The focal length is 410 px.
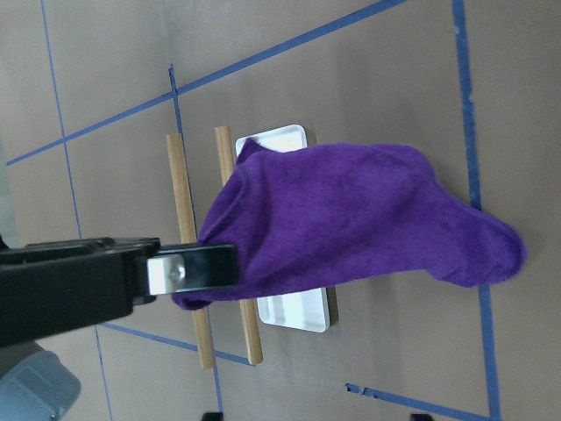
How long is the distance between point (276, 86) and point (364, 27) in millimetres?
124

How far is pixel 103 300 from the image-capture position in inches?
5.95

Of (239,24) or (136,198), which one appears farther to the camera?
(136,198)

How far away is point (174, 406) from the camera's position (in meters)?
0.74

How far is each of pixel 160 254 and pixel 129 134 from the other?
0.60 m

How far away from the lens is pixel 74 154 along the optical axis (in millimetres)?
853

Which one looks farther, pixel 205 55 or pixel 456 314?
pixel 205 55

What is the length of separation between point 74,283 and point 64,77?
83.2 cm

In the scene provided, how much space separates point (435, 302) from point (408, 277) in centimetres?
3.3

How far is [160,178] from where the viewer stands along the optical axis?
66.4 cm

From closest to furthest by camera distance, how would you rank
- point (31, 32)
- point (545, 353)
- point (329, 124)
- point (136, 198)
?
point (545, 353) → point (329, 124) → point (136, 198) → point (31, 32)

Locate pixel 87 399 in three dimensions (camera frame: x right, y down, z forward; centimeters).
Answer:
(-48.7, 47.7, 101.2)

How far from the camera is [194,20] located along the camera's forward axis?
1.820 ft

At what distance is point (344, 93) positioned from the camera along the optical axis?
0.42 meters

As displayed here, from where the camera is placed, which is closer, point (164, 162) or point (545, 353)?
point (545, 353)

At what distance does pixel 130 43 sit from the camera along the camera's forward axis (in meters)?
0.66

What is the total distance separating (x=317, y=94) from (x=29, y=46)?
820 mm

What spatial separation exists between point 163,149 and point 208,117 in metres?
0.12

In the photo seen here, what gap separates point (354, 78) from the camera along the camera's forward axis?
41.3 centimetres

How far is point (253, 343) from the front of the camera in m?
0.42

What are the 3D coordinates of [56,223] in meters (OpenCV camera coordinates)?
(-0.539, 0.034, 0.970)

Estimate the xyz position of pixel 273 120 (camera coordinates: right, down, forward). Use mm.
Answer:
(-10, -107, 492)

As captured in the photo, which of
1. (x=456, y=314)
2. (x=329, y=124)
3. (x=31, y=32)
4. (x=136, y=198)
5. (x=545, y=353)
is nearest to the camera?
(x=545, y=353)
